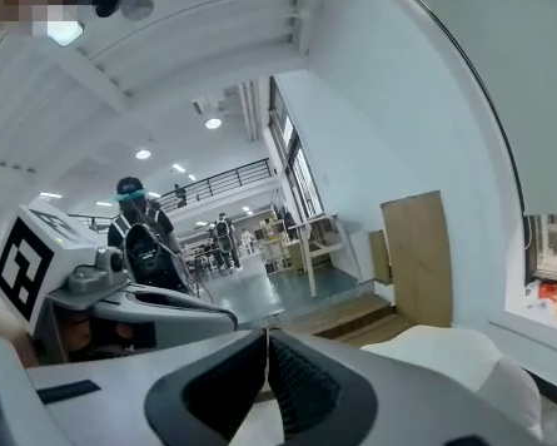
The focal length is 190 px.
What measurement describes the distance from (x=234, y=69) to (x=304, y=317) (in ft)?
8.18

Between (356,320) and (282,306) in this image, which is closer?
(356,320)

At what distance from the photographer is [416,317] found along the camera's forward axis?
1182mm

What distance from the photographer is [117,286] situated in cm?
12.8

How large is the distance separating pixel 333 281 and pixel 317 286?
197mm

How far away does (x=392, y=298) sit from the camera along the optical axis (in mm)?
1471

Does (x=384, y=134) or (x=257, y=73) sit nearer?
(x=384, y=134)

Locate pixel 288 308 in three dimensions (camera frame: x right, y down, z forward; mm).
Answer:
(100, 817, 1702)

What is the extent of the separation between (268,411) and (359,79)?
241.4 cm

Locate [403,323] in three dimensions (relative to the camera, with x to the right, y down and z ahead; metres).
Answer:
(0.971, 0.757, 1.200)

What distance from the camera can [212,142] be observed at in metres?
5.48

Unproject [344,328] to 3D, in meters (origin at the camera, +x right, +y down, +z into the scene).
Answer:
(0.532, 0.827, 1.331)

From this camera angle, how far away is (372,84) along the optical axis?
1.10 m

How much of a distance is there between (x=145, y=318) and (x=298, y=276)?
2697mm

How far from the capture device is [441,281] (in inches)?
37.16

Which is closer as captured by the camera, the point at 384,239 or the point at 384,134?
the point at 384,134

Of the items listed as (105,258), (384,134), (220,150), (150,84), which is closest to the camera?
(105,258)

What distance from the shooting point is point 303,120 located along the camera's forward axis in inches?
101.20

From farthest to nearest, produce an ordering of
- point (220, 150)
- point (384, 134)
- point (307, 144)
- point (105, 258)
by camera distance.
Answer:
1. point (220, 150)
2. point (307, 144)
3. point (384, 134)
4. point (105, 258)

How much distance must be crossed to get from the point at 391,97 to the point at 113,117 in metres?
2.51

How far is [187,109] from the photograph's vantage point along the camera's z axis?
4780mm

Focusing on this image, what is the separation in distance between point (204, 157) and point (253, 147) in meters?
1.55

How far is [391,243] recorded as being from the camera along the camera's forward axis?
4.686 ft
